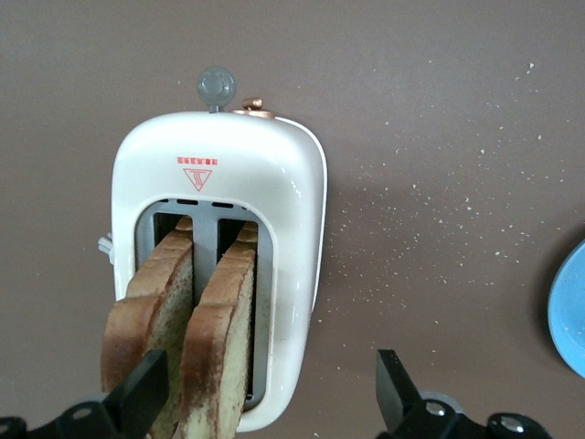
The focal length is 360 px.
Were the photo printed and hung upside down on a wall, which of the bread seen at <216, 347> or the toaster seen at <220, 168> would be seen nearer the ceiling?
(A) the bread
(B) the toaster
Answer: (A)
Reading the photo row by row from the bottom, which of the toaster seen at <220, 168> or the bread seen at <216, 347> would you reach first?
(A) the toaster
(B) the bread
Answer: (B)
